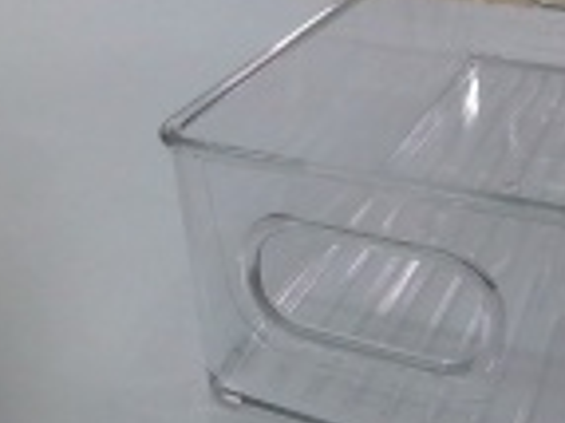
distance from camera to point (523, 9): 390 mm.
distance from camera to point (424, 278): 254 mm.
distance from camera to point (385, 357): 193 mm.
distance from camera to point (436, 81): 348 mm.
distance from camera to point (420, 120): 342 mm.
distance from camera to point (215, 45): 432 mm.
